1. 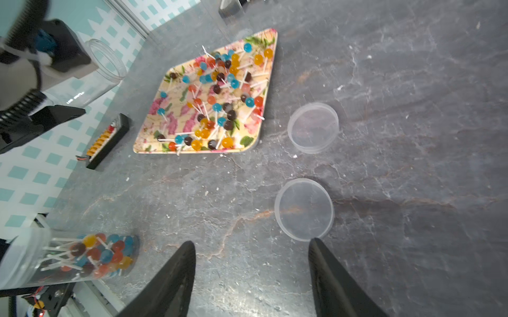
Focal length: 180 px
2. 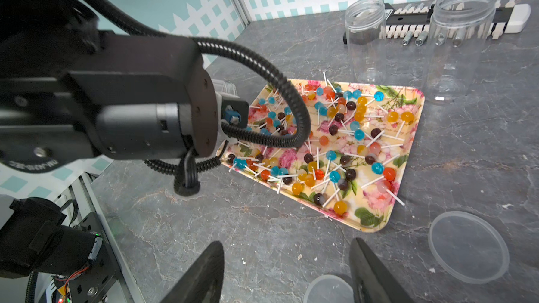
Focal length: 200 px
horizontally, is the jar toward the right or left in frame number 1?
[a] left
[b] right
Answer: [a] left
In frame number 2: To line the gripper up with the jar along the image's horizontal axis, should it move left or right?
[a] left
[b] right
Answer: [b] right
